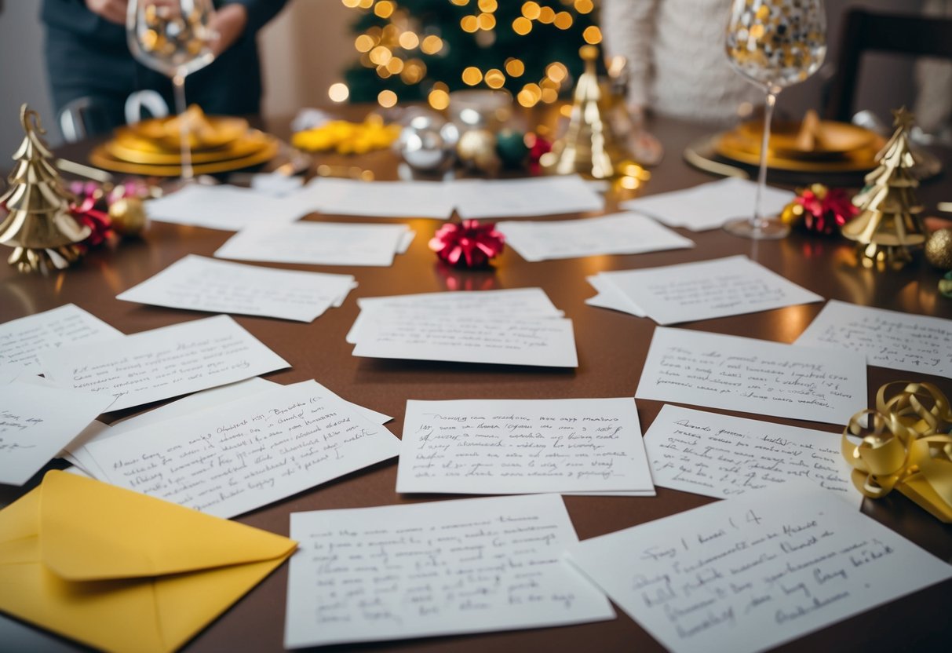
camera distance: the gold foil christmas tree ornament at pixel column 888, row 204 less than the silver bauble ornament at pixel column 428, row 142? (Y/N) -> Y.
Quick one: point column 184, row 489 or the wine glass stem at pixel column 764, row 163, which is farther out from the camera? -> wine glass stem at pixel column 764, row 163
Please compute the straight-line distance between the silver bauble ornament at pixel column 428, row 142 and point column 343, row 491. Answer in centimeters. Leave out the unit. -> 60.8
